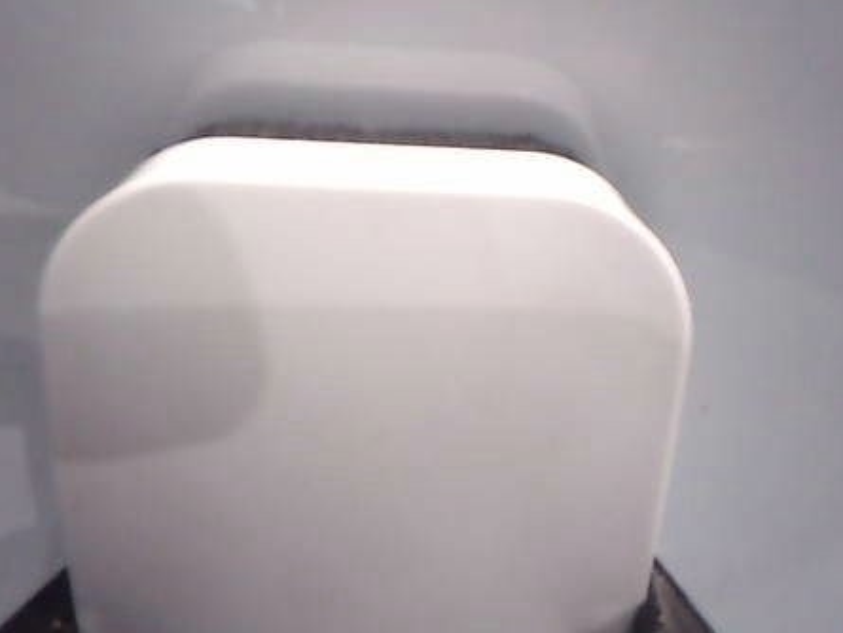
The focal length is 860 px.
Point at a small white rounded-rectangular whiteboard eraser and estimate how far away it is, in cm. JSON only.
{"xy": [366, 381], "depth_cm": 7.7}
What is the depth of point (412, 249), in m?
0.074
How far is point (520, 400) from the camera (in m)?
0.078
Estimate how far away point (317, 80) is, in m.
0.097
